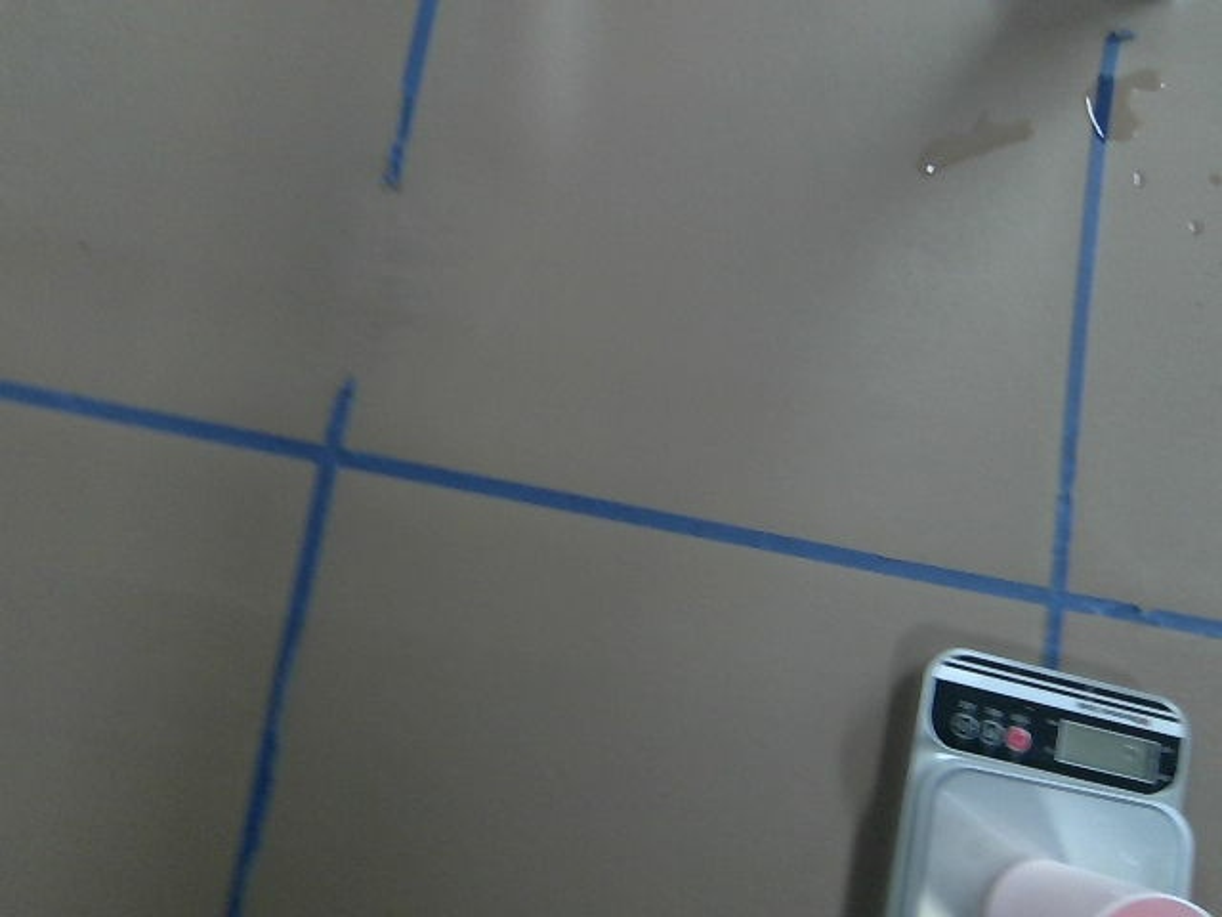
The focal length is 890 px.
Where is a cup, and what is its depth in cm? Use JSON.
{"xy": [1037, 887], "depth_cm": 43.9}
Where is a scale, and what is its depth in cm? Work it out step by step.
Location: (1037, 763)
Edges: (905, 783), (1184, 783)
Size in pixels = 1184 − 905 = 279 px
True size ≈ 14.7 cm
Distance from the camera = focal length × true size ÷ size in pixels = 890 × 14.7 ÷ 279 = 46.9 cm
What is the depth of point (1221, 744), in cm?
48.5
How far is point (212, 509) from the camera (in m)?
0.470
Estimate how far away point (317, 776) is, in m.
0.456
